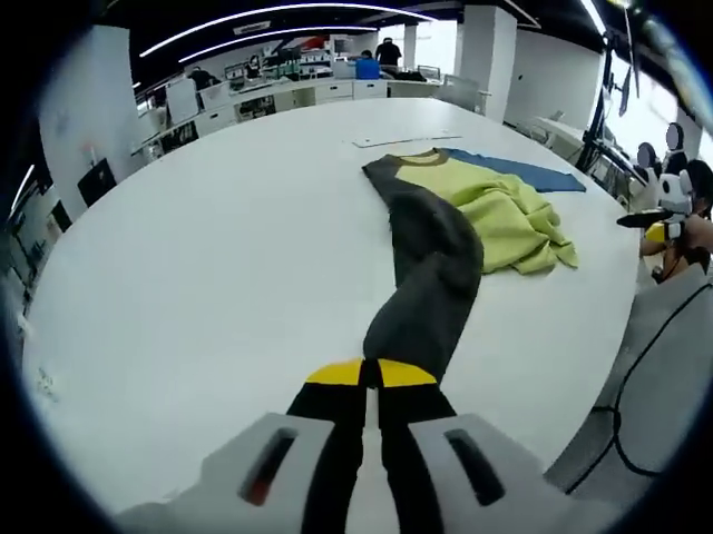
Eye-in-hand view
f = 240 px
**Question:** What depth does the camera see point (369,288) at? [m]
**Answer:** 0.227 metres

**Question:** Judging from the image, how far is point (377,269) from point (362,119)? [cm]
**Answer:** 58.3 centimetres

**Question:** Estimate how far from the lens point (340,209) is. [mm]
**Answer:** 311 millimetres

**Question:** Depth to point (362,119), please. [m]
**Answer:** 0.624 metres

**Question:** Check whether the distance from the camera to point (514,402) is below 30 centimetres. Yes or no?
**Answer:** Yes

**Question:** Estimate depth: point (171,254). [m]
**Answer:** 0.264 metres

